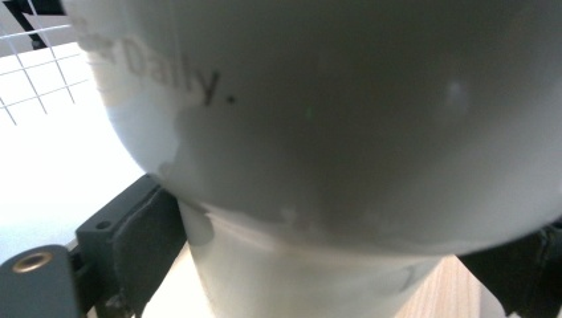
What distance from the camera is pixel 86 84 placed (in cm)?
34.0

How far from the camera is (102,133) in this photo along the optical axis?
0.267 metres

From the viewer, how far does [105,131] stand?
0.269 m

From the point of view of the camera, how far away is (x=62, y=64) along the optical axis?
38.3 cm

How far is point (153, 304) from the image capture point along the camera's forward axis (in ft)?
0.529

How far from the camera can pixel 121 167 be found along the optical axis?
234 millimetres
